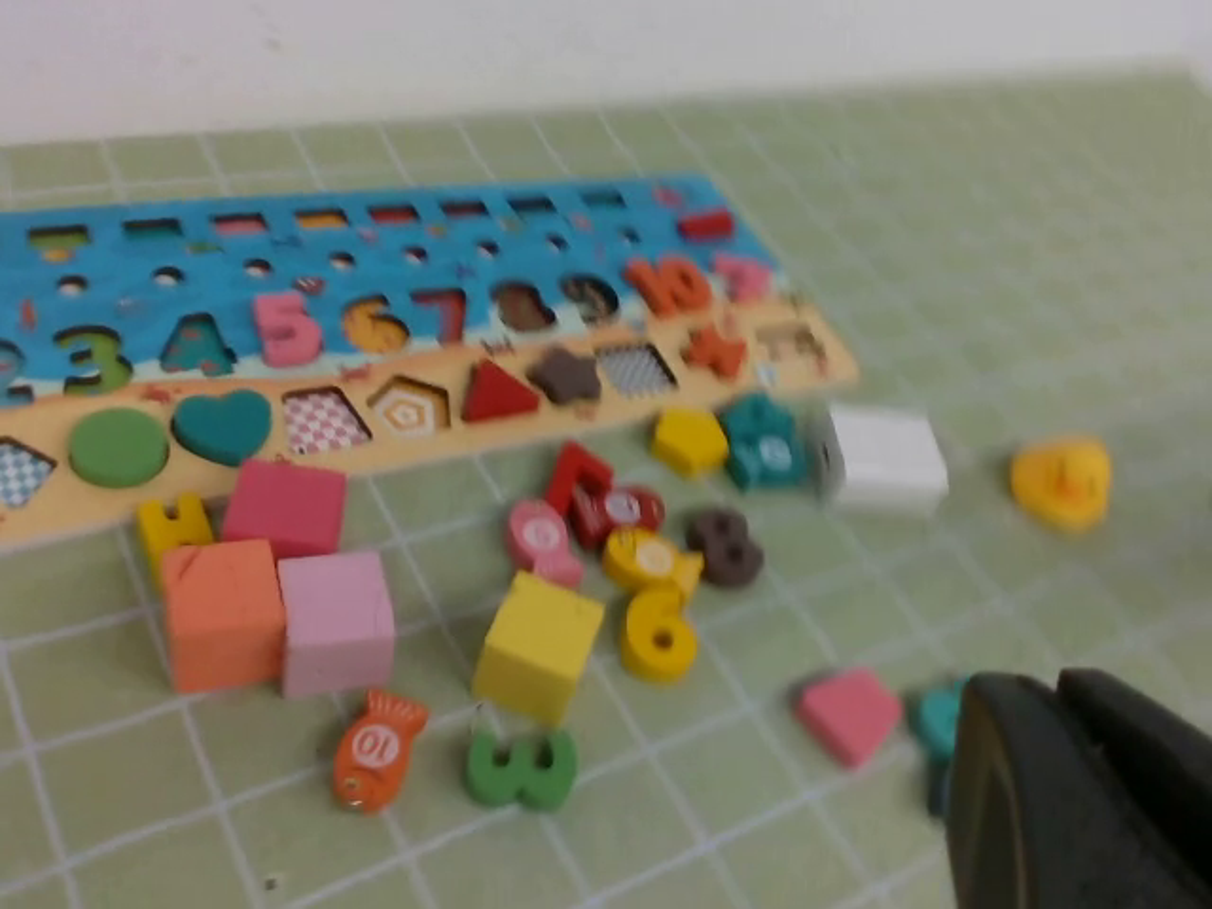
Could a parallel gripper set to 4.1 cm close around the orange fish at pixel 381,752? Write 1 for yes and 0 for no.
1
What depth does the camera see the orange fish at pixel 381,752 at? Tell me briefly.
Approximately 37.7 cm.
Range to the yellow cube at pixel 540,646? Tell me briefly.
Roughly 39.1 cm from the viewpoint.
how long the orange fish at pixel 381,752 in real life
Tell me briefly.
Estimated 4.0 cm.
